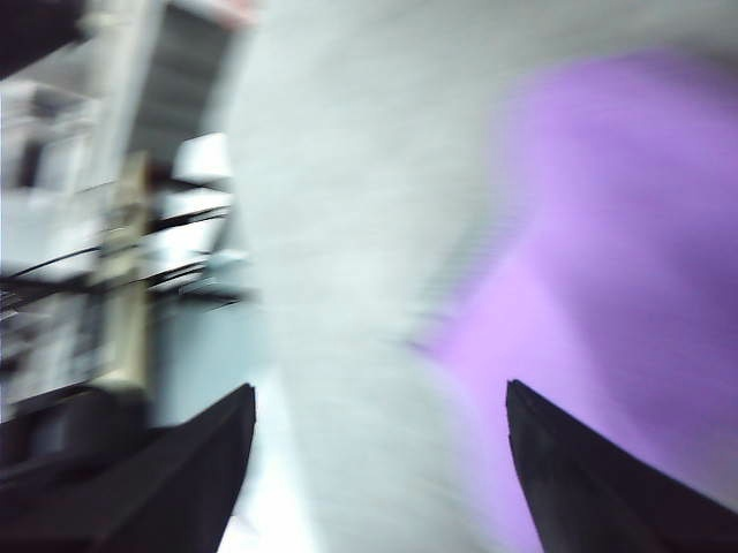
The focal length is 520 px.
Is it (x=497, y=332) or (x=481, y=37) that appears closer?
(x=497, y=332)

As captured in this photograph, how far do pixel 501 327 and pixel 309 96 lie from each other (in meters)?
0.26

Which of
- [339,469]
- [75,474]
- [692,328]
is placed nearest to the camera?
[692,328]

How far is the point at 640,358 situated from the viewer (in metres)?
0.15

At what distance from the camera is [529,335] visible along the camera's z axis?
181 mm

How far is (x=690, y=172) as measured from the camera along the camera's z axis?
0.15 meters

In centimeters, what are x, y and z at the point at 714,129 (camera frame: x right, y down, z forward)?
(9.2, -4.0, 14.3)

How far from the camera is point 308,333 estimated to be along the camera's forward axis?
32.7 centimetres

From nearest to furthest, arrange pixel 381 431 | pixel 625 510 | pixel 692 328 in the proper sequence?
pixel 625 510 < pixel 692 328 < pixel 381 431

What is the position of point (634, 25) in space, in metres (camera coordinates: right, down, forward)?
(0.084, -0.082, 0.173)

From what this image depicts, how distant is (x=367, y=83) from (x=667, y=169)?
0.20 meters

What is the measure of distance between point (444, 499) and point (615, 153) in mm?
146

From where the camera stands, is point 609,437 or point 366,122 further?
point 366,122

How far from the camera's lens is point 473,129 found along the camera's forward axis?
0.753 ft

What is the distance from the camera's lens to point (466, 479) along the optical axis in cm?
20.5

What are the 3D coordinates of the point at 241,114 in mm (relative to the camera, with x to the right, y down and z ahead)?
(-130, -152, 495)

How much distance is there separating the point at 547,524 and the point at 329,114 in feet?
0.97

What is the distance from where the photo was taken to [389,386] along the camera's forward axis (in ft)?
0.83

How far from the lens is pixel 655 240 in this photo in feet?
0.50

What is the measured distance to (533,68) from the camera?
20.7cm

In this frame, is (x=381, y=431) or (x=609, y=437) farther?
(x=381, y=431)

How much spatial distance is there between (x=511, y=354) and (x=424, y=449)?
68 mm

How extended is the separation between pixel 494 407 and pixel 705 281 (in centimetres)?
8.3
